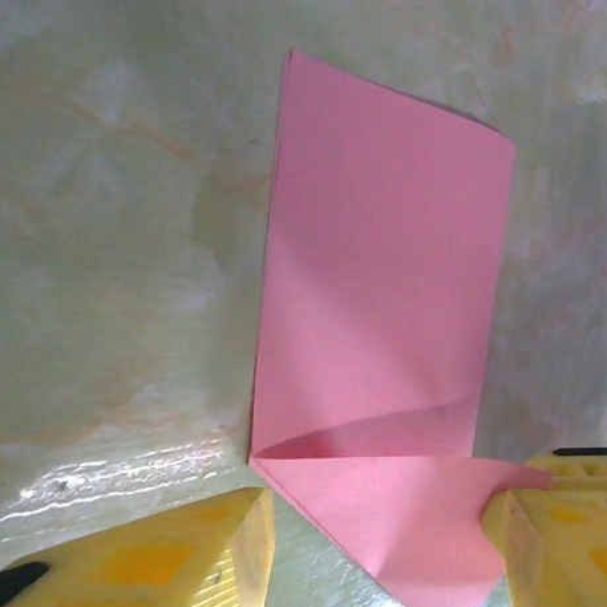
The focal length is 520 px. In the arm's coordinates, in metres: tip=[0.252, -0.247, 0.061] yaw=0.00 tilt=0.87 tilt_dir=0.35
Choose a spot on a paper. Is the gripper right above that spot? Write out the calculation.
Paper: pixel (391, 186)
Where the gripper would land: (240, 406)
Gap right in the image ≈ 0.052 m
Gap up in the image ≈ 0.053 m
Image right, in the arm's axes = (cos(yaw), sin(yaw)) = (cos(0.00), sin(0.00)) = (1.000, 0.000)
Image up, in the arm's axes = (-sin(yaw), cos(yaw)) = (0.000, 1.000)
Move = gap right · image right + gap up · image up = 0.052 · (1.000, 0.000) + 0.053 · (0.000, 1.000) = (0.052, 0.053) m
New position = tip + move = (0.252, -0.247) + (0.052, 0.053) = (0.304, -0.194) m
Length of the move = √(0.052² + 0.053²) = 0.074 m
Lined up (within 0.02 m)? 0.074 ≥ 0.02, so no
